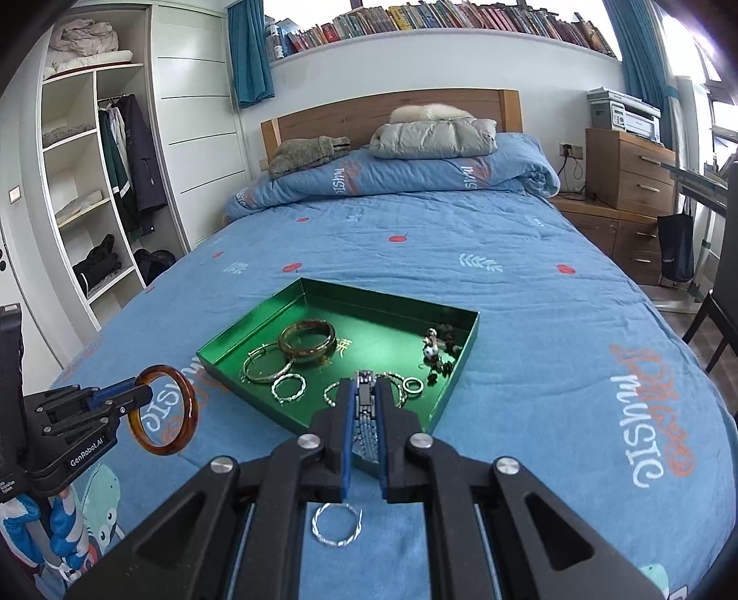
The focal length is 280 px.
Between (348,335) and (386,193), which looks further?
(386,193)

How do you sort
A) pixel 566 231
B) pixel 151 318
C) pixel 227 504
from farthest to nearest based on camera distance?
pixel 566 231
pixel 151 318
pixel 227 504

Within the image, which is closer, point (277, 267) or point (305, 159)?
point (277, 267)

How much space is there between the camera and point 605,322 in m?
0.305

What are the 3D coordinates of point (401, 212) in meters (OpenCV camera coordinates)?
(0.113, -0.304, 0.839)

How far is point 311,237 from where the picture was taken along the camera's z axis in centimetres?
76.1

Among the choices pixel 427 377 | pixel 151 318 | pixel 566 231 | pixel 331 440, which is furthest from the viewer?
pixel 566 231

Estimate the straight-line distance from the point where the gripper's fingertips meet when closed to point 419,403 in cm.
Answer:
15.7

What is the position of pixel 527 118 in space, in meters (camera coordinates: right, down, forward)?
(0.916, -1.081, 1.127)

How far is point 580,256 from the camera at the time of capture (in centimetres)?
48.9

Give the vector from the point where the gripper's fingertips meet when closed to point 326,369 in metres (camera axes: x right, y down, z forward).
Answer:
(-0.047, 0.032, 0.195)

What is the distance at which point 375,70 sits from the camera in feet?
3.909

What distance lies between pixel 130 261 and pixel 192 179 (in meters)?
0.579

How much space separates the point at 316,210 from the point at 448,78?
110.9cm

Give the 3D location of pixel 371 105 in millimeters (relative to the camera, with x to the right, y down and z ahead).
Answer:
(36, -1149, 1290)

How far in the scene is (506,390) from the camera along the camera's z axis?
0.852 ft

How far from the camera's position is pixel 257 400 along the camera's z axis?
0.261 metres

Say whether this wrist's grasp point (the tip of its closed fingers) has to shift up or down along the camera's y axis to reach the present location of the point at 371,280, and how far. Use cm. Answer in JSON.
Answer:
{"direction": "up", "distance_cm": 8.9}

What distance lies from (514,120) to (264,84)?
4.887 ft

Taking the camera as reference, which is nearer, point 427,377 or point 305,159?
point 427,377

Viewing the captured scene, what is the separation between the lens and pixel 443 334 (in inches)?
13.34

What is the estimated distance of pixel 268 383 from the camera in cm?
31.5

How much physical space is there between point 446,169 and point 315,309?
2.936 ft

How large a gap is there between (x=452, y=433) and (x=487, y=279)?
1.018 ft

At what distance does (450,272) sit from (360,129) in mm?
1324

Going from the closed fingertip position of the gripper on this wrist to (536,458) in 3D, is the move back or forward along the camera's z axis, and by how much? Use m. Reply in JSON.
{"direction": "forward", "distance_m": 0.060}

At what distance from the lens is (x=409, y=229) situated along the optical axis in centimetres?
70.9
